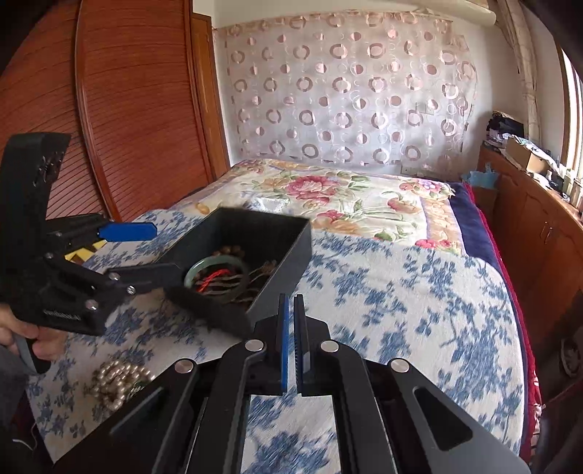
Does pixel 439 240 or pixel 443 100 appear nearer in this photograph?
pixel 439 240

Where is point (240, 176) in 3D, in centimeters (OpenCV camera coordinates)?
(-28.8, -40.1, 122.8)

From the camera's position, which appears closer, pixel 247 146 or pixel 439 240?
pixel 439 240

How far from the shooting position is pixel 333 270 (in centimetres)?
25.2

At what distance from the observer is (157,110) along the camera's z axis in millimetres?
826

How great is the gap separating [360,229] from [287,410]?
72.9cm

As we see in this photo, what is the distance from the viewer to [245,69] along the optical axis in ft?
5.32

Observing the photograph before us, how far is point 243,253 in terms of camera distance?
0.909 ft

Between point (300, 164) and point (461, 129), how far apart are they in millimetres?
1454

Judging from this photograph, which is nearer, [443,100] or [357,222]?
[357,222]

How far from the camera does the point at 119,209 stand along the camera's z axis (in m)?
0.77

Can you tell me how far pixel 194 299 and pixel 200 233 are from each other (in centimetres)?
10.3

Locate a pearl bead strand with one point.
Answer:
[117,383]

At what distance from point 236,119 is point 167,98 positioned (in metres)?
1.26

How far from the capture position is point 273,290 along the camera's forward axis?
183 mm

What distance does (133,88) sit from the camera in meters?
0.64

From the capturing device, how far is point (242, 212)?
267 millimetres

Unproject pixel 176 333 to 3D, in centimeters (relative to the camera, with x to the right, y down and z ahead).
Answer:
(-11.8, 9.0, 19.8)
